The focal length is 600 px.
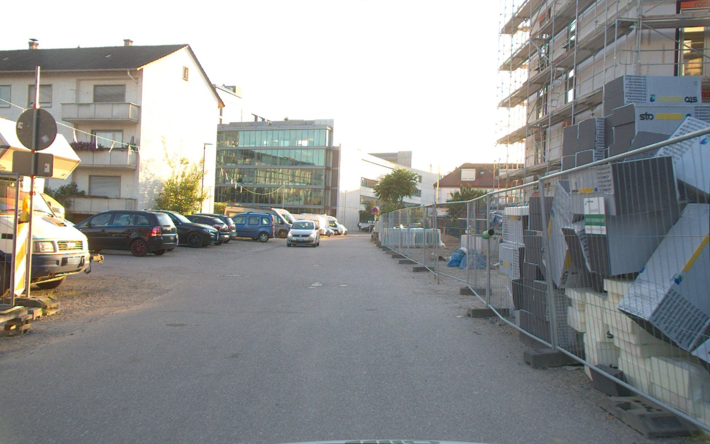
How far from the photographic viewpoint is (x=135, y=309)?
1003 cm

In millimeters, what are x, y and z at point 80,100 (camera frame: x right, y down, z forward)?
(-18204, -7293, 38690)

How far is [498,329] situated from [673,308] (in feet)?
14.9

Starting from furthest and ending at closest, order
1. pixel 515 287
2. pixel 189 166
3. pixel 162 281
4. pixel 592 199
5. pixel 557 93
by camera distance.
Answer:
1. pixel 189 166
2. pixel 557 93
3. pixel 162 281
4. pixel 515 287
5. pixel 592 199

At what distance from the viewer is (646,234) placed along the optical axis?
5047 millimetres

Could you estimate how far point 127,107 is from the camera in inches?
1436

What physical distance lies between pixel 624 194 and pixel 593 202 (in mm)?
477

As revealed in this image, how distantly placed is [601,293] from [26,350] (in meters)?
6.30

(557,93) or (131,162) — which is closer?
(557,93)

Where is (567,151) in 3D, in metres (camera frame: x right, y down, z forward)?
(3.05, -0.94, 8.80)

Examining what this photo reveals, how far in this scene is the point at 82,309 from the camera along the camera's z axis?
31.6 feet

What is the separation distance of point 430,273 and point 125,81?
28.3m

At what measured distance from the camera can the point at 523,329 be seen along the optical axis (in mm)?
8485

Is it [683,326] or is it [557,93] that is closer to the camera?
[683,326]

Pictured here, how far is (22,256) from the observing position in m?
8.80

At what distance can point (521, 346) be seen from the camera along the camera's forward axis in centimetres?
758

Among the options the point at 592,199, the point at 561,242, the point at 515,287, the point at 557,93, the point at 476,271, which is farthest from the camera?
the point at 557,93

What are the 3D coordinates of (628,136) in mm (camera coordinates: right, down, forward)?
(3291, -958, 7356)

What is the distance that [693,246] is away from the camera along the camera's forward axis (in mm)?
4503

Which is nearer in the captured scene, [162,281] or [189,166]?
[162,281]

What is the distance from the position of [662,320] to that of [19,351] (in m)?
6.53

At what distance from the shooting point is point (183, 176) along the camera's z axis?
4198 centimetres

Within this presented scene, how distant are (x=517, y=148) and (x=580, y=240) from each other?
2863 cm
